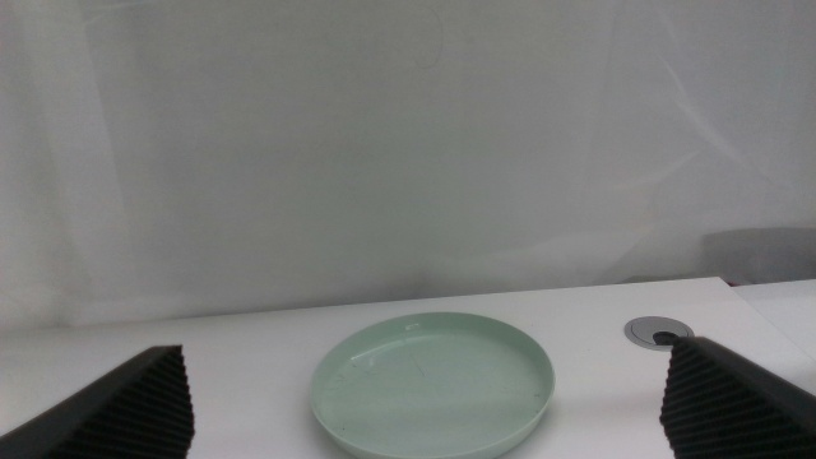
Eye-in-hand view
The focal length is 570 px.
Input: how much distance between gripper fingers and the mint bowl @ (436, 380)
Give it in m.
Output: roughly 0.352 meters
